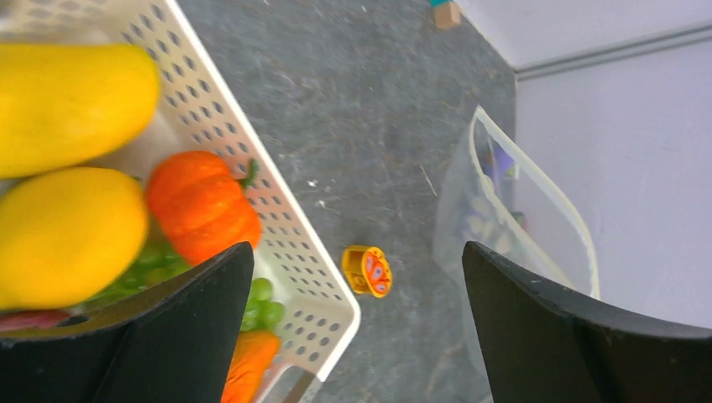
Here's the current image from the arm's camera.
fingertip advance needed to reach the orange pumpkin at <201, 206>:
2.1 inches.
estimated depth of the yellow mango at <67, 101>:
7.2 inches.
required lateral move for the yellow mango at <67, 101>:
Left.
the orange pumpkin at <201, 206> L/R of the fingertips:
Left.
